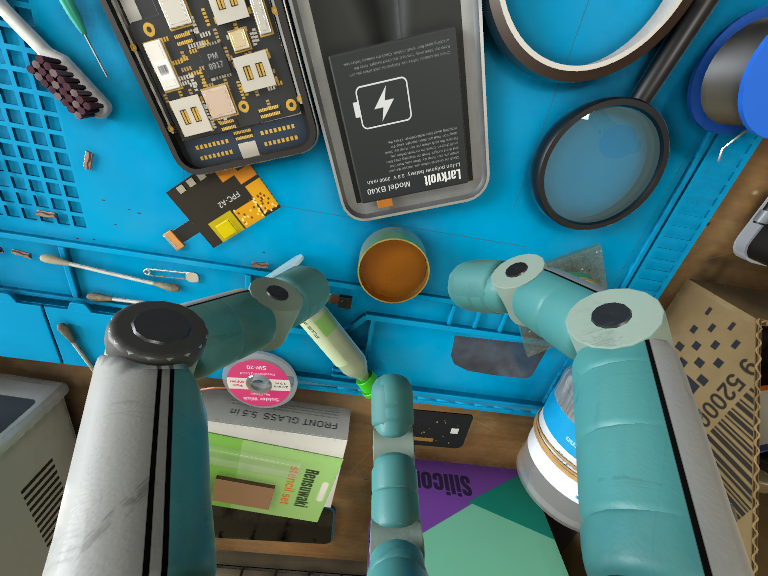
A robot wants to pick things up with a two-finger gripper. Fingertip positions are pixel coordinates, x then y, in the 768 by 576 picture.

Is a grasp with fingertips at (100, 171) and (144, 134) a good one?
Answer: No

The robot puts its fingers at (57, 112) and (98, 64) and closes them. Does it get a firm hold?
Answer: Yes

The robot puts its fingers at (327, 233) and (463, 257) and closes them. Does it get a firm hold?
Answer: Yes

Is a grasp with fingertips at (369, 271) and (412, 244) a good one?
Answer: No

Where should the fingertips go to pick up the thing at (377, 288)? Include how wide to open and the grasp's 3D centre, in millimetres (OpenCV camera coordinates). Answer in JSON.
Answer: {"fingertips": [[340, 264], [446, 257]], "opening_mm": 61, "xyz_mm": [5, -15, 195]}

